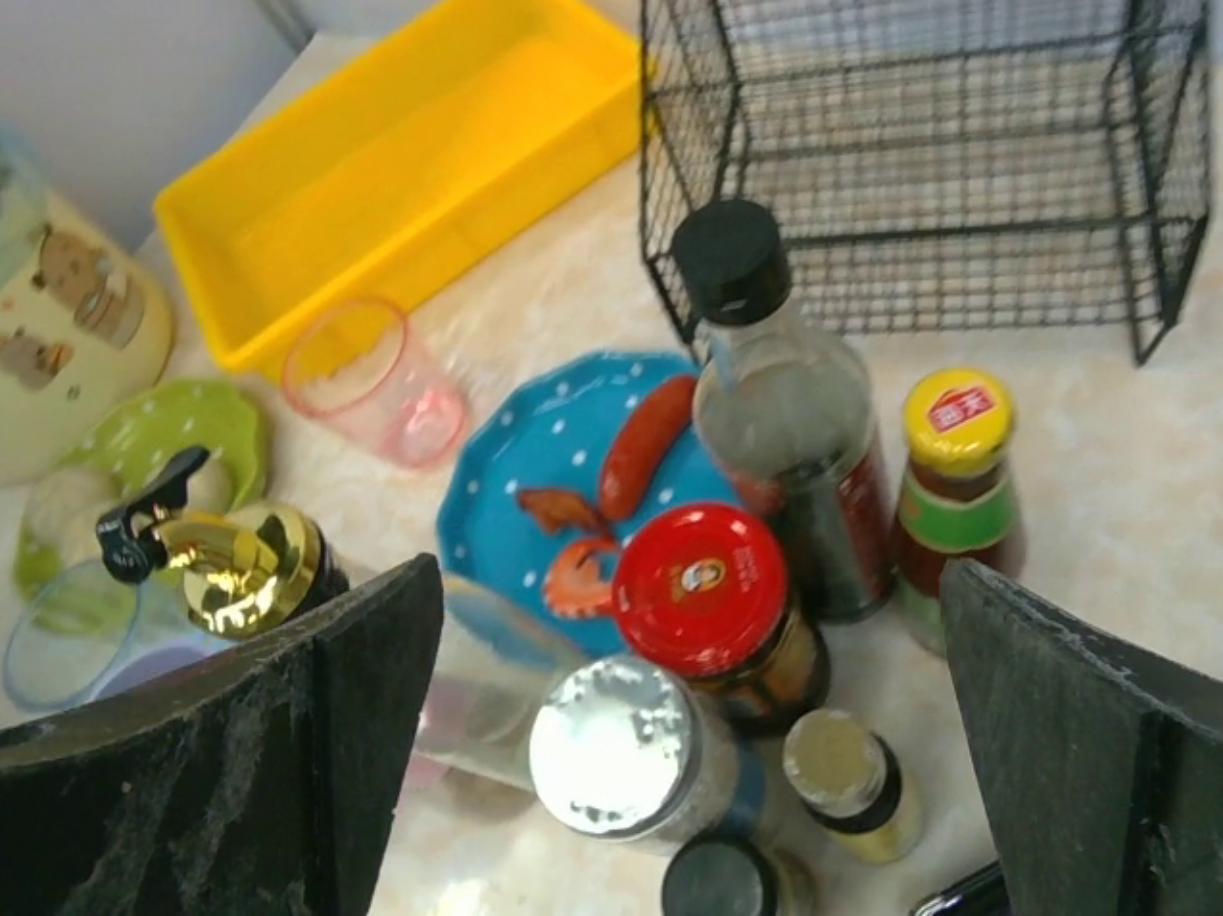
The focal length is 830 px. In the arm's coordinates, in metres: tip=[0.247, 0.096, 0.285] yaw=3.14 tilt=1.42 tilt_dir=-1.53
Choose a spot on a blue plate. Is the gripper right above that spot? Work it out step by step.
Blue plate: at (538, 446)
Going straight down, the gripper lands at: (801, 736)
Offset right in the picture ≈ -0.174 m
Offset up in the picture ≈ 0.215 m
Picture right, in the arm's axes = (cos(yaw), sin(yaw)) = (cos(3.14), sin(3.14)) = (-1.000, 0.002)
Picture up, in the arm's axes = (-sin(yaw), cos(yaw)) = (-0.002, -1.000)
Move = offset right × picture right + offset up × picture up = -0.174 × (-1.000, 0.002) + 0.215 × (-0.002, -1.000) = (0.174, -0.215) m
Target = tip + move = (0.247, 0.096) + (0.174, -0.215) = (0.421, -0.119) m
Length of the move = √(0.174² + (-0.215)²) = 0.277 m
Lined up (within 0.02 m)? 0.277 ≥ 0.02, so no
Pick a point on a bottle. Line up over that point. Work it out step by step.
Bottle: at (780, 398)
Going straight down, the gripper lands at: (801, 736)
Offset right in the picture ≈ 0.004 m
Offset up in the picture ≈ 0.101 m
Picture right, in the arm's axes = (cos(yaw), sin(yaw)) = (cos(3.14), sin(3.14)) = (-1.000, 0.002)
Picture up, in the arm's axes = (-sin(yaw), cos(yaw)) = (-0.002, -1.000)
Move = offset right × picture right + offset up × picture up = 0.004 × (-1.000, 0.002) + 0.101 × (-0.002, -1.000) = (-0.004, -0.101) m
Target = tip + move = (0.247, 0.096) + (-0.004, -0.101) = (0.243, -0.005) m
Length of the move = √((-0.004)² + (-0.101)²) = 0.101 m
Already lined up (within 0.02 m)? 0.101 ≥ 0.02, so no
